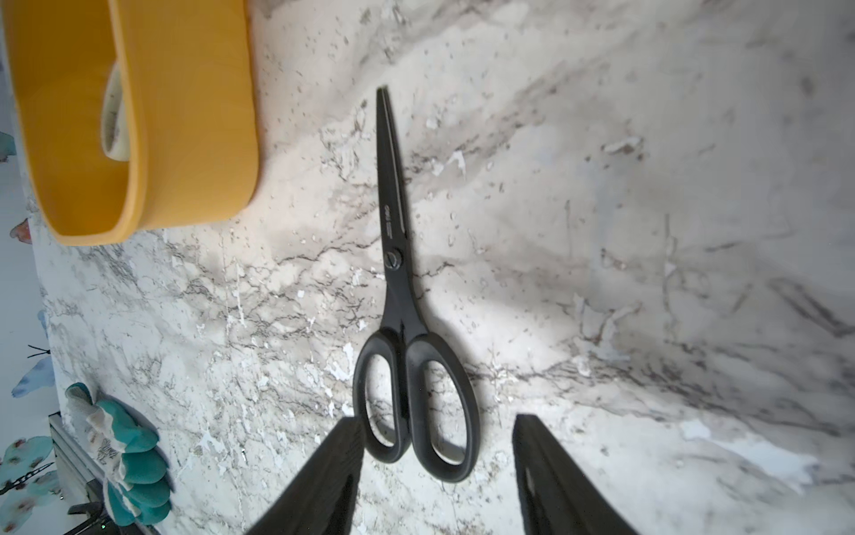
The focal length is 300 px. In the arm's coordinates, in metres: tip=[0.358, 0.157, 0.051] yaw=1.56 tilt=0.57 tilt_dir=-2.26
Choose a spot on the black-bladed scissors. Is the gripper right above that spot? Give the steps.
Black-bladed scissors: pixel (402, 340)
Spot straight below the gripper: (477, 372)
Gap right in the picture ~ -0.039 m
Gap up in the picture ~ 0.009 m
Picture right, in the arm's axes = (cos(yaw), sin(yaw)) = (cos(1.56), sin(1.56)) = (0.011, 1.000)
Picture up, in the arm's axes = (-sin(yaw), cos(yaw)) = (-1.000, 0.011)
Move = gap right * picture right + gap up * picture up = -0.039 * (0.011, 1.000) + 0.009 * (-1.000, 0.011) = (-0.009, -0.039) m
Goal = tip + move = (0.358, 0.157) + (-0.009, -0.039) = (0.349, 0.118) m
Length of the move = sqrt((-0.009)**2 + (-0.039)**2) = 0.040 m
Lined up (within 0.02 m)? 0.040 >= 0.02, so no
